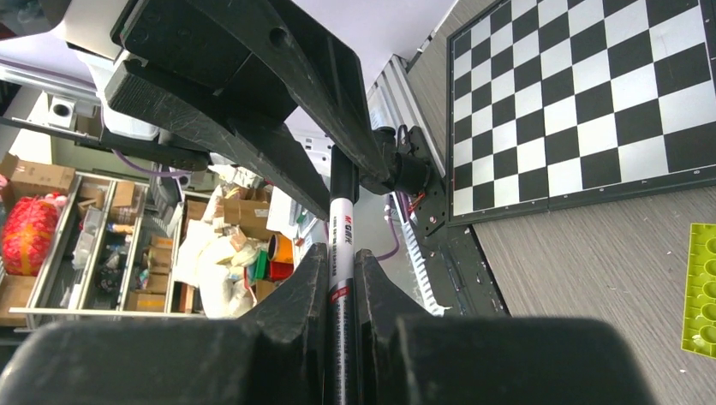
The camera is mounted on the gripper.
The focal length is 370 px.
1. I want to know how far point <211, 300> is from the camera. No need to be exact. Write numbers in words.
Three hundred six centimetres
2. Which one's nearer, point <682, 93> or point <157, 110>?
Point <157, 110>
3. In this picture, how far from the camera is point <260, 49>? No need to be exact. Write numbers in words.
Fifteen centimetres
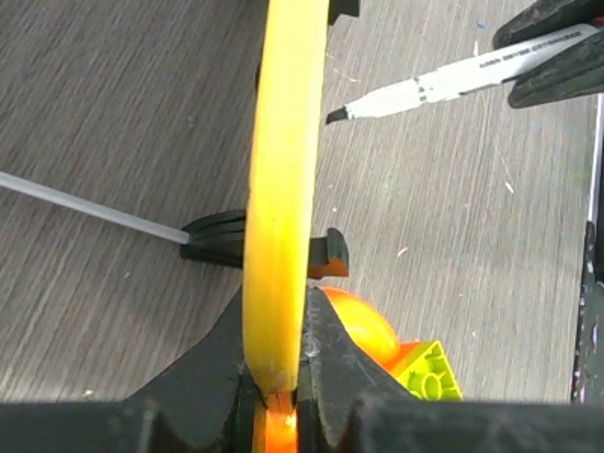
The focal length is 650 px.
4. I want to know how far point <450, 129> is from the camera. No need to be exact. Write numbers in words.
Forty centimetres
5. Which one's nearer, point <403, 216> or point <464, 49>?
Point <403, 216>
6. In this picture, how far from the camera is point <160, 98>? No need to be exact. Write numbers in words.
Twenty-seven centimetres
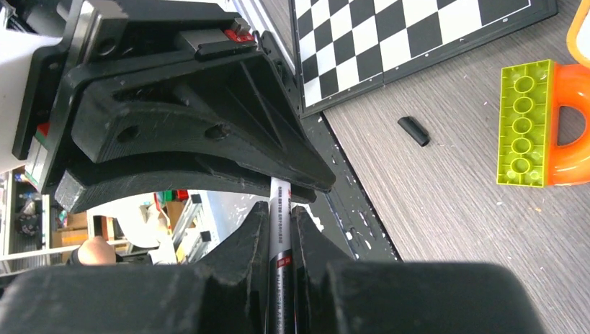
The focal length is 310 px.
7. I want to know how far point <312, 26> is from the camera. No need to be exact. Write numbers in words.
Forty-six centimetres
8. Which one's nearer, point <273, 43> or point <387, 255>?
Point <387, 255>
9. In this picture, how far from the camera is point <377, 299>? No need to be exact. Write numbers in words.
Three centimetres
